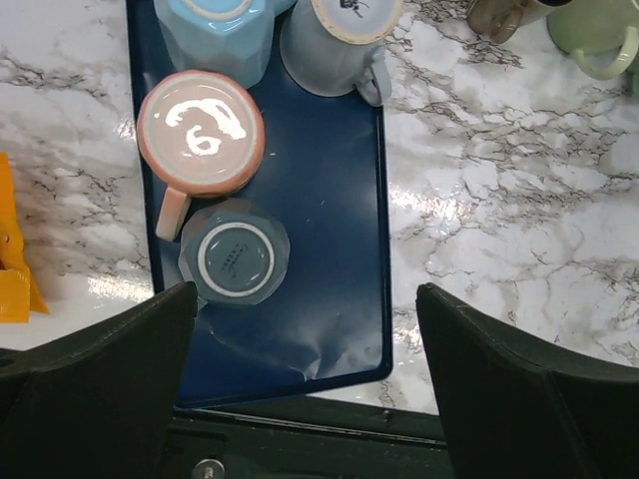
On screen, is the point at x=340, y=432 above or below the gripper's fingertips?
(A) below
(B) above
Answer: A
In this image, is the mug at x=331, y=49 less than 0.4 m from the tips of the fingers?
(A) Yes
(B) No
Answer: A
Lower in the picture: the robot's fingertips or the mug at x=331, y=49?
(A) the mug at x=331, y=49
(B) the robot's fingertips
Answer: B
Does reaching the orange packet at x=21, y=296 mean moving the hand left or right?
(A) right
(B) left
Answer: B
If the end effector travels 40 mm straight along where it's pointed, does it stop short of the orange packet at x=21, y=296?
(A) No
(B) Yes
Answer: B
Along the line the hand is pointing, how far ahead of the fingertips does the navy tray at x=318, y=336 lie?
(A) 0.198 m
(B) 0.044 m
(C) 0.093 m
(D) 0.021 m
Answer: C
